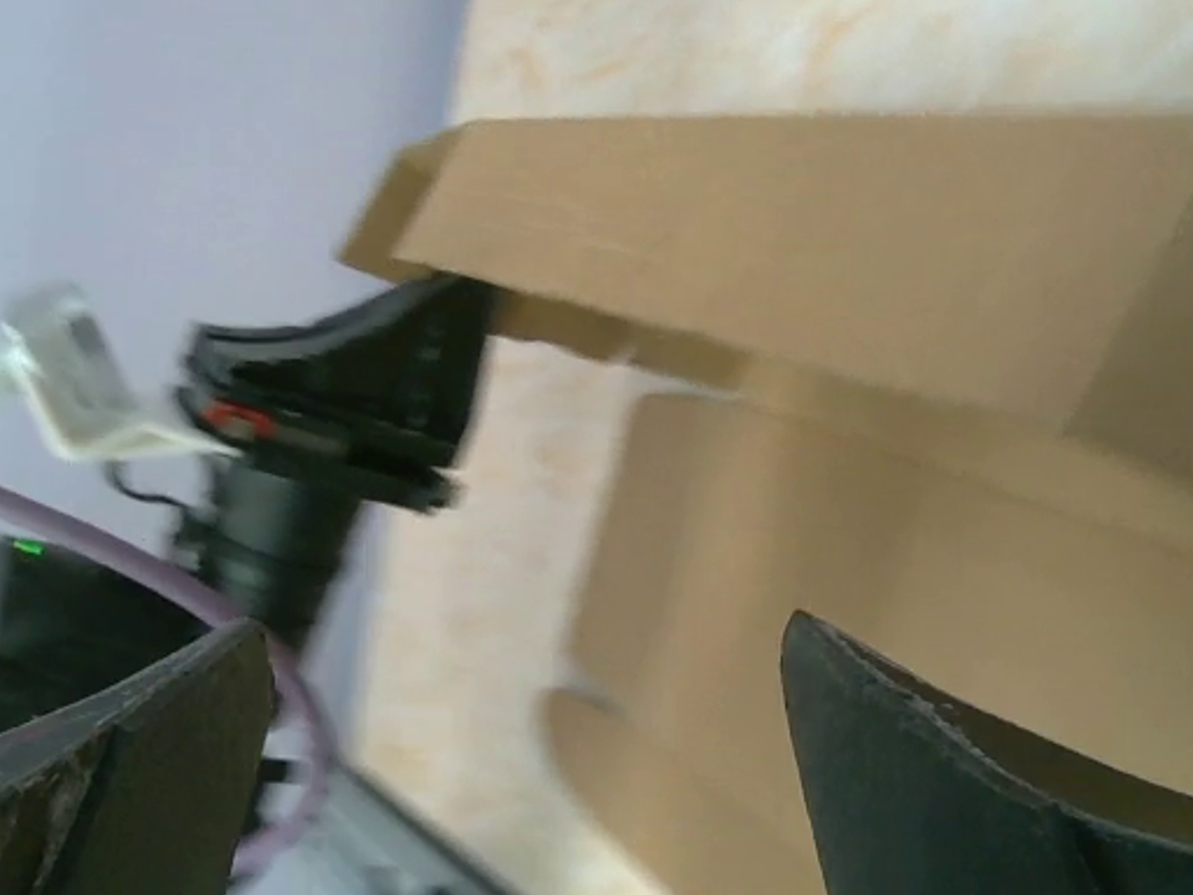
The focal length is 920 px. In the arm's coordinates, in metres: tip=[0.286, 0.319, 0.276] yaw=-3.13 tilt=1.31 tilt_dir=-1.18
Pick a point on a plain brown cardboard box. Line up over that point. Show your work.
Plain brown cardboard box: pixel (1000, 339)
Where the gripper would land: (1177, 685)
Gap right in the image ≈ 0.045 m, after correcting for the viewing angle (in raw pixels, the point is left of the landing spot)
Gap up in the image ≈ 0.056 m
Image right, in the arm's axes = (cos(yaw), sin(yaw)) = (cos(-3.13), sin(-3.13)) = (-1.000, -0.012)
Image up, in the arm's axes = (-sin(yaw), cos(yaw)) = (0.012, -1.000)
Move = gap right * image right + gap up * image up = 0.045 * (-1.000, -0.012) + 0.056 * (0.012, -1.000) = (-0.044, -0.057) m
New position = tip + move = (0.286, 0.319) + (-0.044, -0.057) = (0.242, 0.262) m
Length of the move = sqrt((-0.044)^2 + (-0.057)^2) = 0.072 m
Lined up to begin with (within 0.02 m)? 0.072 >= 0.02, so no
